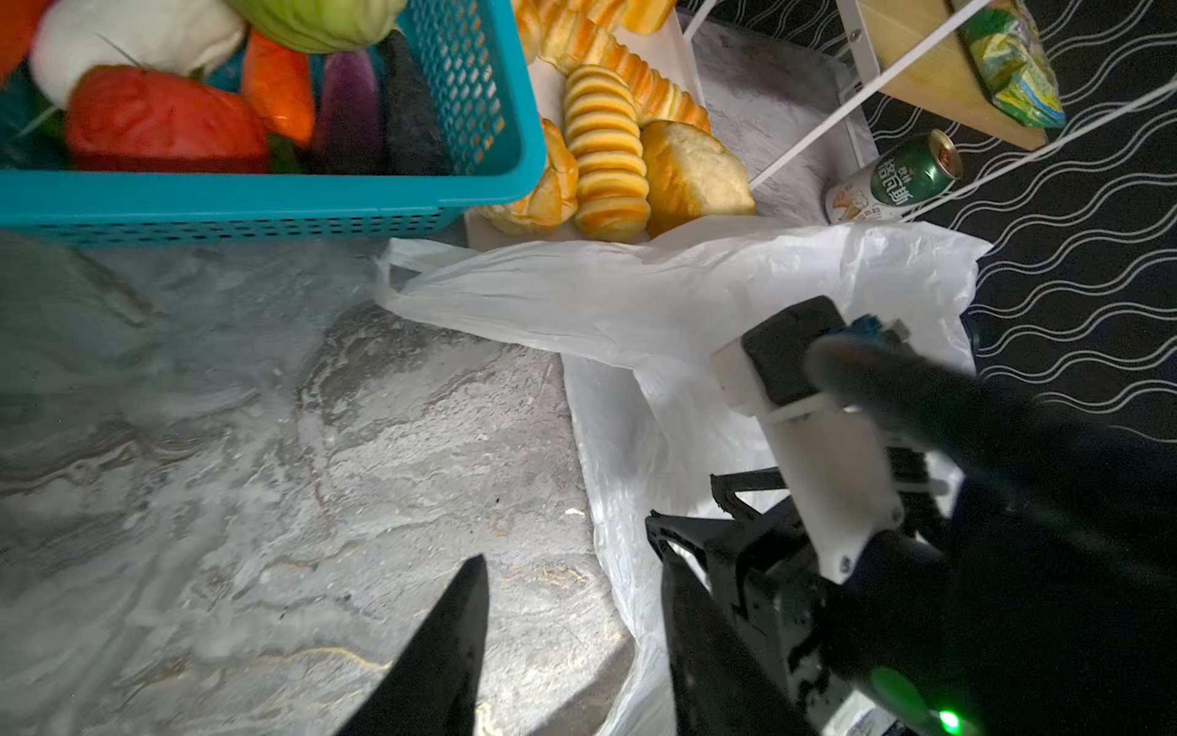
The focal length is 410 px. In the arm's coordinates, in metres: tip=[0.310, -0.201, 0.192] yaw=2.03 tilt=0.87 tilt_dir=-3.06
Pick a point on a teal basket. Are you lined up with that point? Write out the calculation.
Teal basket: pixel (488, 54)
Going straight down, the gripper lands at: (453, 526)
Gap right in the image ~ -0.017 m, ignoring height (the point only appears right of the landing spot because of the viewpoint)
Gap up in the image ~ 0.241 m
Image right, in the arm's axes = (cos(yaw), sin(yaw)) = (cos(2.03), sin(2.03)) = (-0.443, 0.896)
Image up, in the arm's axes = (-sin(yaw), cos(yaw)) = (-0.896, -0.443)
Move = gap right * image right + gap up * image up = -0.017 * (-0.443, 0.896) + 0.241 * (-0.896, -0.443) = (-0.208, -0.122) m
New position = tip + move = (0.310, -0.201) + (-0.208, -0.122) = (0.102, -0.323) m
Distance to move = sqrt((-0.208)**2 + (-0.122)**2) = 0.241 m
Lined up (within 0.02 m)? 0.241 >= 0.02, so no
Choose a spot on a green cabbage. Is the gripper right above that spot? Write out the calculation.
Green cabbage: pixel (316, 26)
Going straight down, the gripper lands at: (453, 526)
Gap right in the image ~ -0.104 m
Gap up in the image ~ 0.237 m
Image right, in the arm's axes = (cos(yaw), sin(yaw)) = (cos(2.03), sin(2.03)) = (-0.443, 0.896)
Image up, in the arm's axes = (-sin(yaw), cos(yaw)) = (-0.896, -0.443)
Move = gap right * image right + gap up * image up = -0.104 * (-0.443, 0.896) + 0.237 * (-0.896, -0.443) = (-0.166, -0.198) m
New position = tip + move = (0.310, -0.201) + (-0.166, -0.198) = (0.144, -0.399) m
Distance to move = sqrt((-0.166)**2 + (-0.198)**2) = 0.258 m
Lined up (within 0.02 m)? 0.258 >= 0.02, so no
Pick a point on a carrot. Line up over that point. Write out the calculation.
Carrot: pixel (276, 75)
Going straight down, the gripper lands at: (453, 526)
Gap right in the image ~ -0.127 m
Gap up in the image ~ 0.232 m
Image right, in the arm's axes = (cos(yaw), sin(yaw)) = (cos(2.03), sin(2.03)) = (-0.443, 0.896)
Image up, in the arm's axes = (-sin(yaw), cos(yaw)) = (-0.896, -0.443)
Move = gap right * image right + gap up * image up = -0.127 * (-0.443, 0.896) + 0.232 * (-0.896, -0.443) = (-0.152, -0.217) m
New position = tip + move = (0.310, -0.201) + (-0.152, -0.217) = (0.158, -0.418) m
Distance to move = sqrt((-0.152)**2 + (-0.217)**2) = 0.265 m
Lined up to begin with (within 0.02 m)? 0.265 >= 0.02, so no
